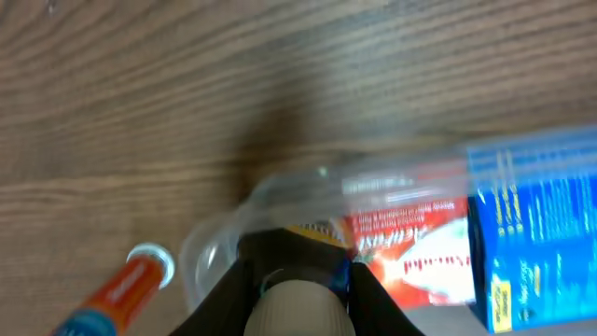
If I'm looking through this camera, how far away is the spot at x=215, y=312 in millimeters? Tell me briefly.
Around 62 millimetres.

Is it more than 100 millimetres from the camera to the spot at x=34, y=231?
yes

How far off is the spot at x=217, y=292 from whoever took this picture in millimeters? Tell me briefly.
Approximately 70 millimetres.

